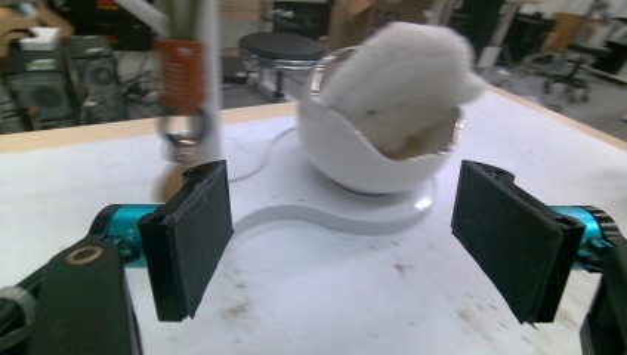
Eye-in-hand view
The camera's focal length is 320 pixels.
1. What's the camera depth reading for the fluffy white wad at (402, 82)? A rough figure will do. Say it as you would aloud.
Two hundred twenty-one millimetres.
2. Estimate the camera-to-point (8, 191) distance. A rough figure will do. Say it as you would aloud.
Two hundred forty-six millimetres.
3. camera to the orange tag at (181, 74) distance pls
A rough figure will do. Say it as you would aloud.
One hundred seventy-seven millimetres.
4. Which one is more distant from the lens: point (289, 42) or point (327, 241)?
Point (289, 42).
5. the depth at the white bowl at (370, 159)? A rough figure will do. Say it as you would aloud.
Two hundred twenty-nine millimetres.
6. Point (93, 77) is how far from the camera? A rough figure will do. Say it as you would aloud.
One thousand three hundred twenty-eight millimetres.
